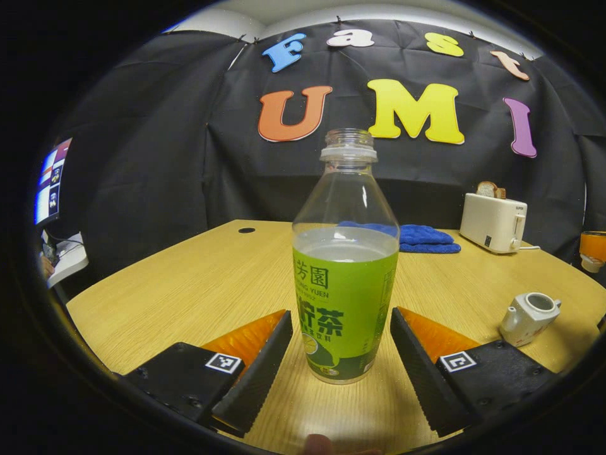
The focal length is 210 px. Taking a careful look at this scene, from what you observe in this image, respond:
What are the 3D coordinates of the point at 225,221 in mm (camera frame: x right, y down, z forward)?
(-333, -30, 811)

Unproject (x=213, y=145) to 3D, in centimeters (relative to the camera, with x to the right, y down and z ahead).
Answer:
(-40.4, -39.5, 74.3)

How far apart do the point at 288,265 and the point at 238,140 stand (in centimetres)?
63.4

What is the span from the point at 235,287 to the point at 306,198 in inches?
18.21

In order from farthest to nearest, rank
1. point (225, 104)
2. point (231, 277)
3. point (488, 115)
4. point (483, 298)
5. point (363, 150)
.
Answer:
point (225, 104) > point (488, 115) > point (231, 277) > point (483, 298) > point (363, 150)

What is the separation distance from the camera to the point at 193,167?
72.8 centimetres

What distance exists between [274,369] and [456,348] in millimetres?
106

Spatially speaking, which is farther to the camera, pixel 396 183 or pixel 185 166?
pixel 185 166

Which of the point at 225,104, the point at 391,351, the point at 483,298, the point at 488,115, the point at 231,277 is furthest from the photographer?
the point at 225,104

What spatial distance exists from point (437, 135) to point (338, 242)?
0.68 meters

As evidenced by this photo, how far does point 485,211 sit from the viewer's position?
36.3 cm

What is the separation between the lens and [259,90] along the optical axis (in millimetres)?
665

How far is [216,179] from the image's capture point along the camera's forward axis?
2.546 ft

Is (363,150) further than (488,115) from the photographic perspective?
No

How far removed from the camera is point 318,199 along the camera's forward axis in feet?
0.33

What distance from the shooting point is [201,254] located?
1.391ft

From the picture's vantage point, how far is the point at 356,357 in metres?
0.10

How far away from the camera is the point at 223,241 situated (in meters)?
0.51

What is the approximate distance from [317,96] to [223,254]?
67.7cm

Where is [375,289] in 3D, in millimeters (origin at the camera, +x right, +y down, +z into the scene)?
(36, 36, 93)

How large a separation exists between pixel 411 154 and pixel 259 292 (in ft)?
2.00

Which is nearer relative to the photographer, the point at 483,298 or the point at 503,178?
the point at 483,298

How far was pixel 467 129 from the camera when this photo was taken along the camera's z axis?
1.473 feet
